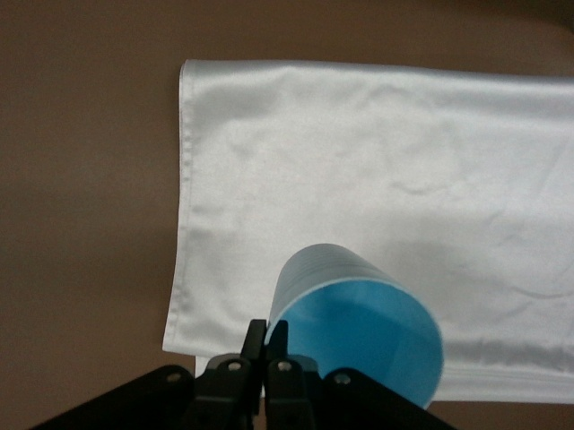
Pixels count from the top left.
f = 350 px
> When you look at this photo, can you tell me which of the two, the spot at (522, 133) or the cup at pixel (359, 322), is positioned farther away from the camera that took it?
the spot at (522, 133)
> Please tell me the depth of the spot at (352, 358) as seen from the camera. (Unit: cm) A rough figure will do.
approx. 20 cm
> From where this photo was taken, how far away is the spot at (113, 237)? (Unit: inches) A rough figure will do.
approx. 15 in
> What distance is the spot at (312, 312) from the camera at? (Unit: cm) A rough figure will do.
approx. 23 cm
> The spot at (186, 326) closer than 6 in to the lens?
no
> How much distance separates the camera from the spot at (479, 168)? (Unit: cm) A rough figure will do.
approx. 37 cm
